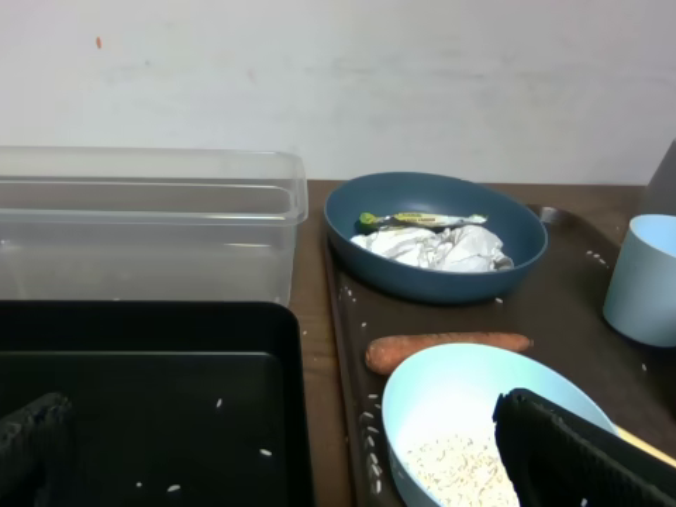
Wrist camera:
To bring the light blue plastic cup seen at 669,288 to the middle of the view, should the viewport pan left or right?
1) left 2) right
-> 2) right
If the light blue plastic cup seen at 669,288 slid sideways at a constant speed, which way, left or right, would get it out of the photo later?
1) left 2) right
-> 1) left
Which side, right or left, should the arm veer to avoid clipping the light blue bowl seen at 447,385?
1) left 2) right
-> 1) left
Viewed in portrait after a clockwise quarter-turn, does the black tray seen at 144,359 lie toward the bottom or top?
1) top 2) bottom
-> 1) top
